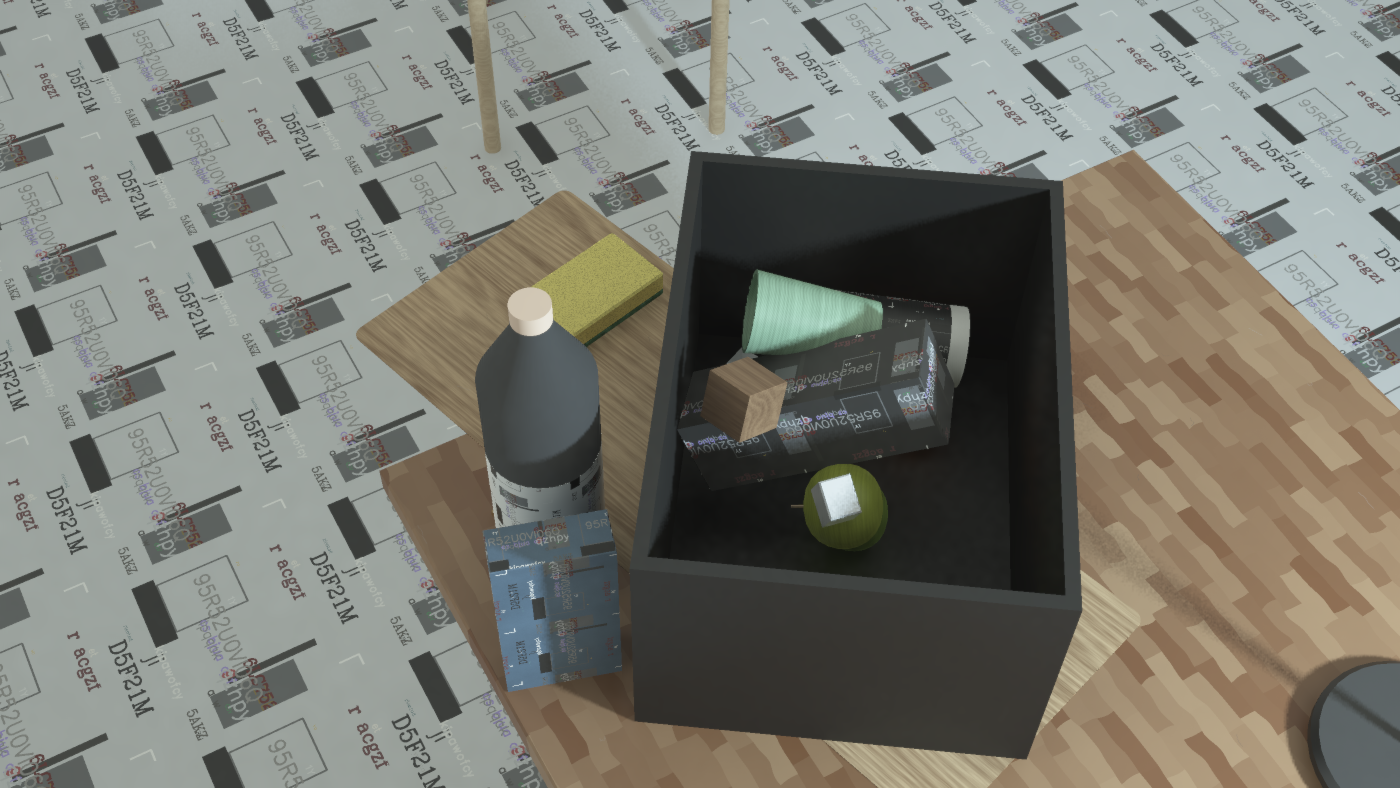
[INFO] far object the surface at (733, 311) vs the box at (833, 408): the surface at (733, 311)
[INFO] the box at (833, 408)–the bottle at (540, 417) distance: 0.23 m
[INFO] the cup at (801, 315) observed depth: 1.32 m
